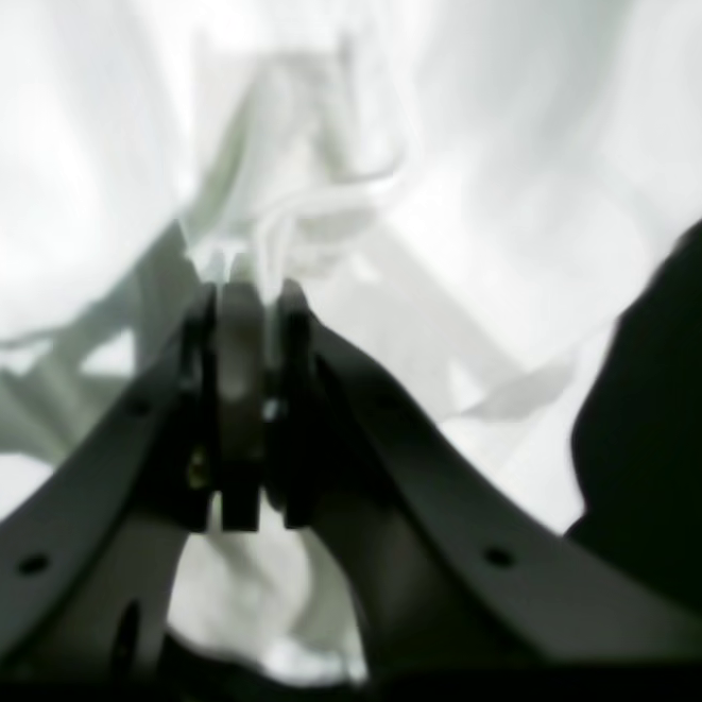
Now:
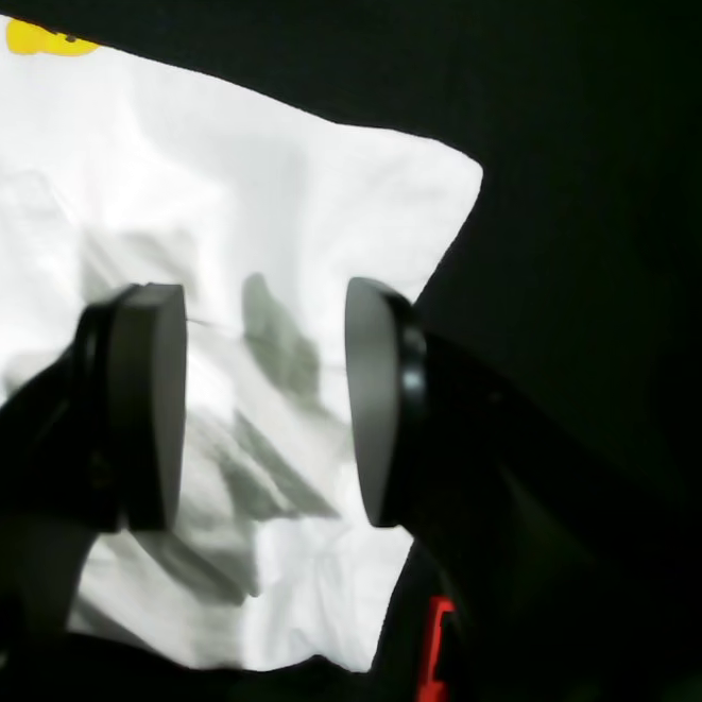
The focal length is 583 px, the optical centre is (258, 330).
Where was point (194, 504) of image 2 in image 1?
hidden
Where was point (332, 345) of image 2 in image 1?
[491, 349]
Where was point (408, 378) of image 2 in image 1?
on the gripper
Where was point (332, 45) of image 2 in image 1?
out of view
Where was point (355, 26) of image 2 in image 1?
out of view
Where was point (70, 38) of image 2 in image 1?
out of view
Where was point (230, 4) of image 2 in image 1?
out of view
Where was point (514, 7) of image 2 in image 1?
out of view
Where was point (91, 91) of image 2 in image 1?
out of view
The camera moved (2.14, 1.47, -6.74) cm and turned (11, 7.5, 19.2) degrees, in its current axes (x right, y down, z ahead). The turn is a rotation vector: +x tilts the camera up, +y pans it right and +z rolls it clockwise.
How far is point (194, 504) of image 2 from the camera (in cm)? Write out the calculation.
Match in image 1: hidden, so can't triangulate
Depth by eye ~ 23.7 cm
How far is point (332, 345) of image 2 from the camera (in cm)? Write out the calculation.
Match in image 1: (491, 349)
Lens distortion: small
With the camera's turn undone = (491, 349) rotated by (-11, -7.5, -19.2) degrees = (422, 394)
Parallax in x = 422 - 332 = 90 px
Pixels from centre = 422 - 258 = 164 px
Depth = (focal length * move right - pixels from centre * move ahead) / parallax = (583 * 2.14 - 164 * (-6.74)) / 90 = (1247.62 - (-1105.36)) / 90 = 2352.98 / 90 = 26.1 cm
